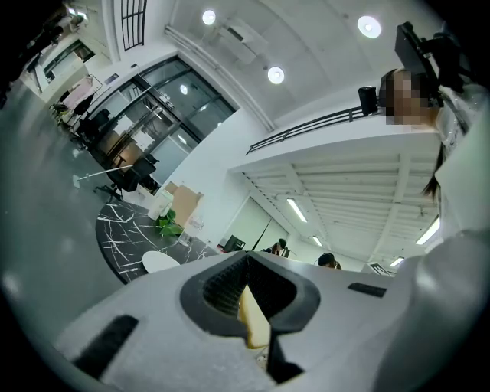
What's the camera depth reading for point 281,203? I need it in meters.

Roughly 4.29 metres.

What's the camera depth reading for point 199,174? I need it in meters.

Roughly 3.24 metres.

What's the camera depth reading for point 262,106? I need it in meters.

Roughly 3.78 metres.

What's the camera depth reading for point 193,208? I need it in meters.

Roughly 3.11 metres.

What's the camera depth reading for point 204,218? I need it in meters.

Roughly 3.38 metres.

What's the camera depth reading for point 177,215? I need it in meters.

Roughly 2.84 metres.

